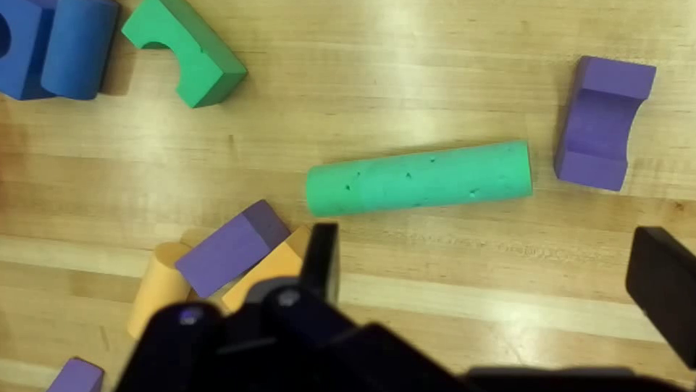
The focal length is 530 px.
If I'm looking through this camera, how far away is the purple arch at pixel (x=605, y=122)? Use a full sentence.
The camera is separated from the purple arch at pixel (x=605, y=122) by 318 millimetres.
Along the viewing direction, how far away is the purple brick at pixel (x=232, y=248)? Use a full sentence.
The distance between the lens and the purple brick at pixel (x=232, y=248) is 404 millimetres.
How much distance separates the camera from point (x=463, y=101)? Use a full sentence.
Point (x=463, y=101) sits 362 millimetres from the camera.
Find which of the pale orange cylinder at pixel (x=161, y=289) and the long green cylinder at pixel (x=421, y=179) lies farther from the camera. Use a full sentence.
Comparing how far the pale orange cylinder at pixel (x=161, y=289) and the long green cylinder at pixel (x=421, y=179) are from the camera, the farther is the pale orange cylinder.
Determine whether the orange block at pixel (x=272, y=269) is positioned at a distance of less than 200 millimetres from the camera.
no
